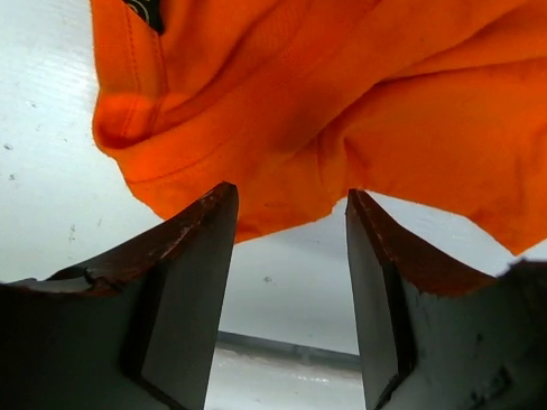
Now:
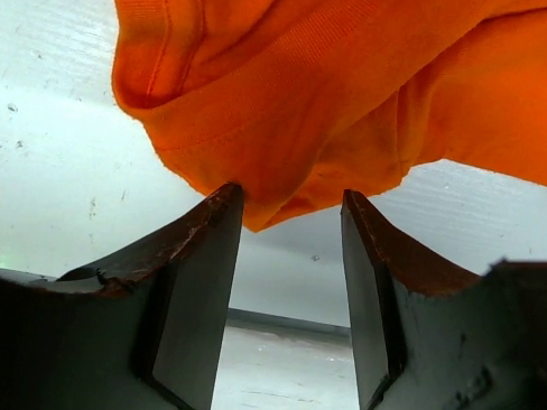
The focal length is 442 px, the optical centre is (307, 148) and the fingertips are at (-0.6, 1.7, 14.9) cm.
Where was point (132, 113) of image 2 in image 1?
[108, 152]
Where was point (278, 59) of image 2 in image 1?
[228, 109]
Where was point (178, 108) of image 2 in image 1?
[147, 147]
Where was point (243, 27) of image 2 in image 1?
[199, 85]
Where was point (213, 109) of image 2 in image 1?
[172, 149]
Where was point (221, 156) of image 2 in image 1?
[182, 187]
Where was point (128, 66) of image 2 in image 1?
[106, 115]
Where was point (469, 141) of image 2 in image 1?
[390, 177]
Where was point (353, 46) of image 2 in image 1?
[288, 99]
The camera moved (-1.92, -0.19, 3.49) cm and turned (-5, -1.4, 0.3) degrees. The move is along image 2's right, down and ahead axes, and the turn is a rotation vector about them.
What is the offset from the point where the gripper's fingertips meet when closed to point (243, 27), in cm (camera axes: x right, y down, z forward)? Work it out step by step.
Match in image 1: (199, 85)
Lens distortion: small
Without the rotation = (199, 85) rotated by (5, 1.4, -0.3) degrees = (208, 46)
Disparity in x = 208 - 243 = -35 px
Pixels from centre = 208 - 307 = -99 px
Depth = (focal length · move right - pixels from centre · move ahead) / disparity = (442 · (-1.92) - (-99) · 3.49) / (-35) = (-848.64 - (-345.51)) / (-35) = -503.13 / (-35) = 14.4 cm
Right of the camera = (x - centre x) · depth / focal length = (243 - 307) · 14.4 / 442 = -2.1 cm
Down from the camera = (y - centre y) · depth / focal length = (27 - 148) · 14.4 / 442 = -3.9 cm
From the fingertips = (right, down, depth) - fingertips = (-2.1, -3.9, 14.4) - (-0.6, 1.7, 14.9) = (-1.5, -5.6, -0.5) cm
Between the fingers? no
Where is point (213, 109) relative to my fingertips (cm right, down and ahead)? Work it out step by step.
Match in image 1: (172, 149)
Lens distortion: small
Without the rotation = (172, 149) rotated by (5, 1.4, -0.3) degrees = (183, 111)
Disparity in x = 183 - 213 = -30 px
Pixels from centre = 183 - 307 = -124 px
Depth = (focal length · move right - pixels from centre · move ahead) / disparity = (442 · (-1.92) - (-124) · 3.49) / (-30) = (-848.64 - (-432.76)) / (-30) = -415.88 / (-30) = 13.9 cm
Right of the camera = (x - centre x) · depth / focal length = (213 - 307) · 13.9 / 442 = -3.0 cm
Down from the camera = (y - centre y) · depth / focal length = (109 - 148) · 13.9 / 442 = -1.2 cm
From the fingertips = (right, down, depth) - fingertips = (-3.0, -1.2, 13.9) - (-0.6, 1.7, 14.9) = (-2.4, -2.9, -1.0) cm
Between the fingers? no
